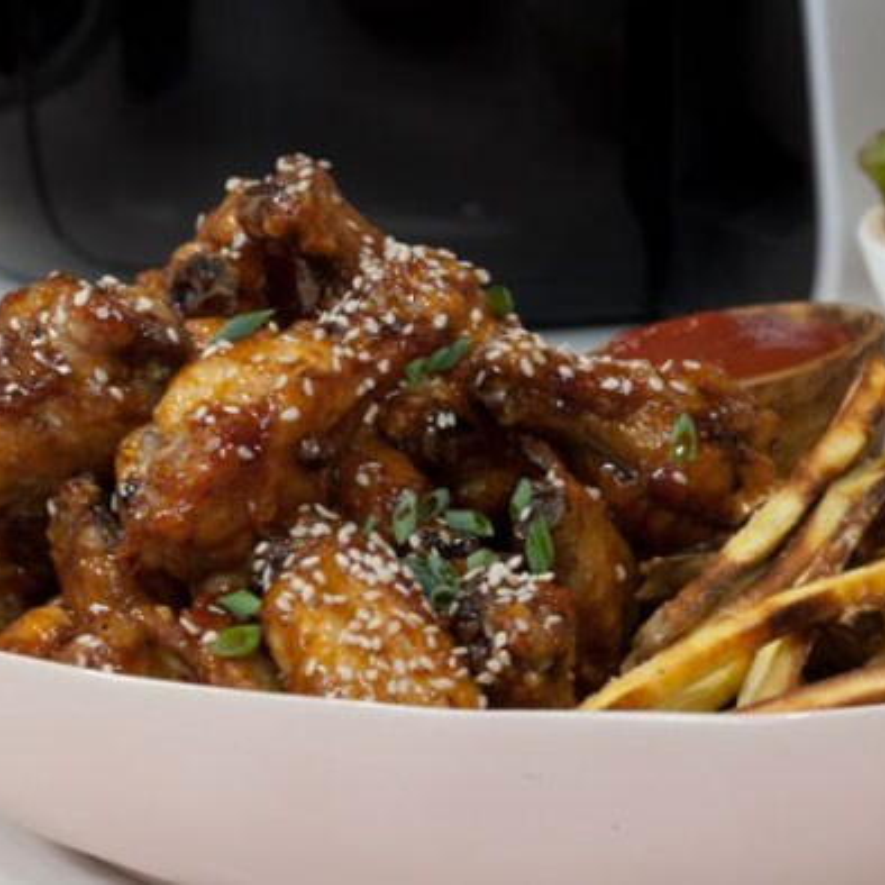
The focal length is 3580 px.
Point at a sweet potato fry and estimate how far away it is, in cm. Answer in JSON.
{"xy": [758, 632], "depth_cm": 64.9}
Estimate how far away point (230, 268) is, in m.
0.712
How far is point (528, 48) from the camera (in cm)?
99.4
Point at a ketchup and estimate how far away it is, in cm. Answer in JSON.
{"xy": [733, 340], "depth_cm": 81.0}
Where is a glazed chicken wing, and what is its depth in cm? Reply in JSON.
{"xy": [284, 412], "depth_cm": 65.8}
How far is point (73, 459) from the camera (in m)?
0.674
